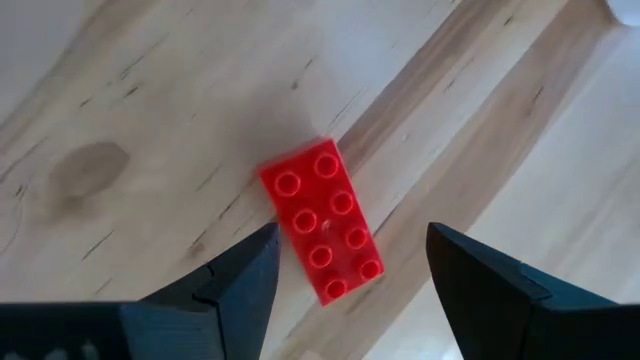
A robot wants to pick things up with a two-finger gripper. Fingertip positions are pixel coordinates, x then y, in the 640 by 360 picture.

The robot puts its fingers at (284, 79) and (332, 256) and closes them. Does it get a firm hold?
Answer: No

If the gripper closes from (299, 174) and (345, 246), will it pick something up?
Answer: No

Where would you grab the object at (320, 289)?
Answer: [[262, 245], [370, 190]]

